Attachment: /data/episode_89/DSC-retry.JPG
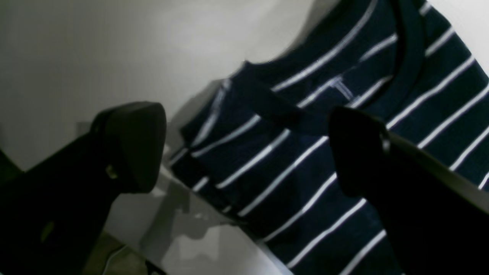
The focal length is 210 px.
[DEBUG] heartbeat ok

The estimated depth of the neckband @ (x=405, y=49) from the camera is 18.1 cm.
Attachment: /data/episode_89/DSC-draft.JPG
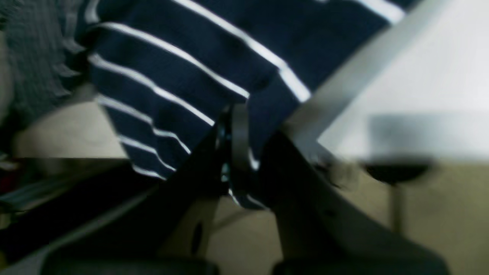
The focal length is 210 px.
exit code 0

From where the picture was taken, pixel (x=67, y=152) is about 31.7 cm away.
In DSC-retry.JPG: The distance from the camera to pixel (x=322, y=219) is 18.0 cm.
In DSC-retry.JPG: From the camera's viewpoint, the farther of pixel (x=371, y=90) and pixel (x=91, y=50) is pixel (x=371, y=90).
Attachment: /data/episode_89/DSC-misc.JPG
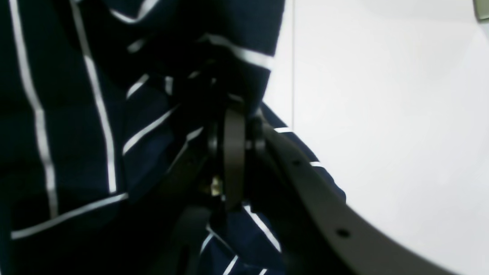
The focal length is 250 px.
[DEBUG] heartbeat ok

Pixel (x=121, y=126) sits 12.3 cm from the camera.
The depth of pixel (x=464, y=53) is 33.3 cm.
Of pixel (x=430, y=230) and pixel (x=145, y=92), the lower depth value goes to pixel (x=145, y=92).
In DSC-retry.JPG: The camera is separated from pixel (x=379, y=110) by 18.2 cm.
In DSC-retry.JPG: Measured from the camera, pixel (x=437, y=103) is 18.9 cm away.
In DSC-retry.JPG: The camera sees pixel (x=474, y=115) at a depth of 19.2 cm.
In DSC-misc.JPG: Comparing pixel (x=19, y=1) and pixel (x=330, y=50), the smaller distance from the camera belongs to pixel (x=19, y=1).
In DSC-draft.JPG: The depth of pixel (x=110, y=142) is 23.0 cm.
